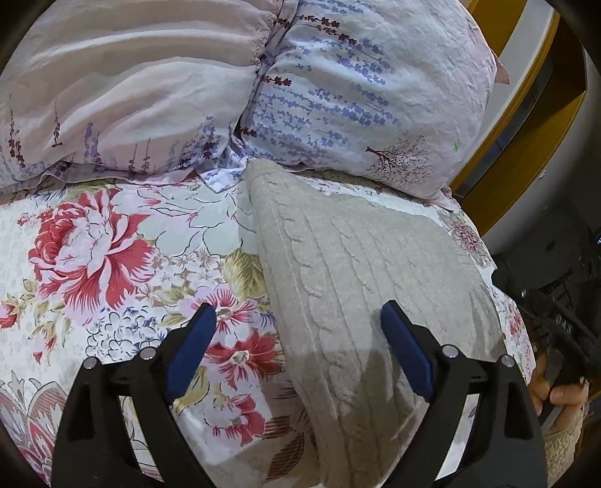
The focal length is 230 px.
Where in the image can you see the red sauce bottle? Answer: Can't see any red sauce bottle.
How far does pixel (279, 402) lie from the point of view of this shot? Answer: 113 millimetres.
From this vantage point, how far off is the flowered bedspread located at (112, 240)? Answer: 125 millimetres.
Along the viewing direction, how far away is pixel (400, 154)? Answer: 278 millimetres.
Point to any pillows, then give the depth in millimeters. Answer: (357, 94), 203 millimetres
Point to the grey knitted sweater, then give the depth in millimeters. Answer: (360, 270), 135 millimetres
